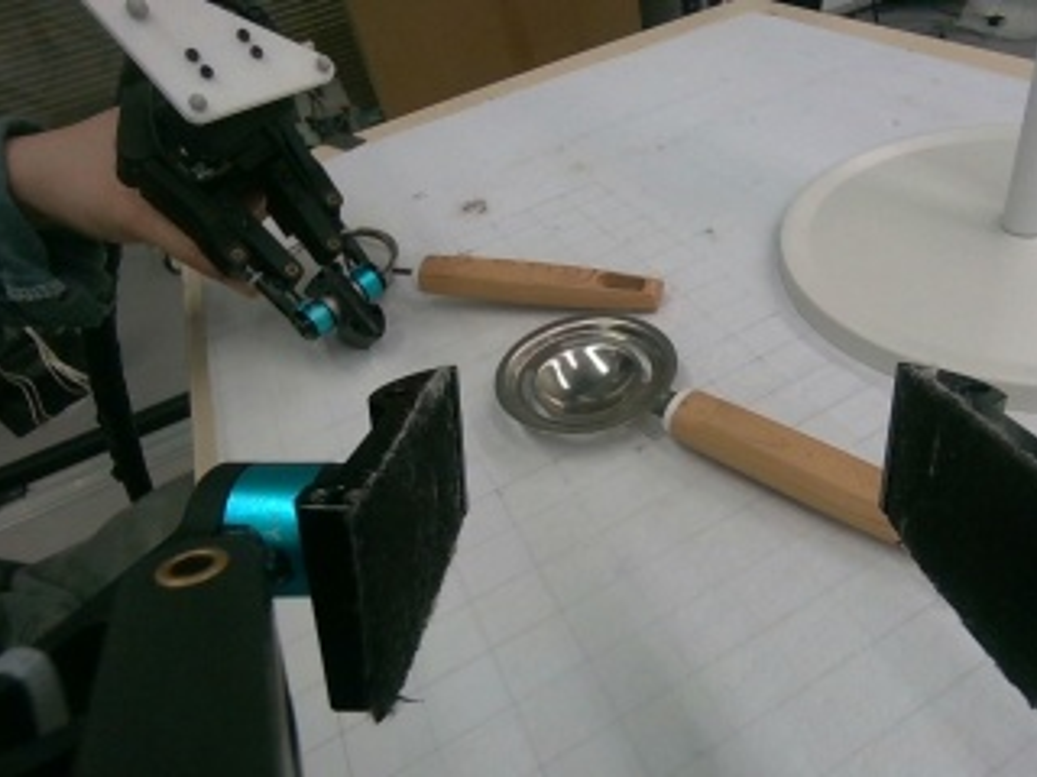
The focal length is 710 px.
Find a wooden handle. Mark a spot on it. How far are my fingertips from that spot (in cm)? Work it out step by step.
Where the fingertips would meet: at (659, 427), depth: about 11.2 cm
Wooden handle: at (815, 474), depth: about 22.0 cm
Ahead = object depth - fingertip depth = 22.0 - 11.2 = 10.8 cm
Right of the fingertips: about 5.7 cm
Down from the fingertips: about 2.1 cm
Distance = sqrt(ahead^2 + right^2 + down^2) = sqrt(10.8^2 + 5.7^2 + 2.1^2) = 12.4 cm
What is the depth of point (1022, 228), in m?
0.30
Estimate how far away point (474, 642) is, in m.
0.22
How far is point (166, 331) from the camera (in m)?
1.68
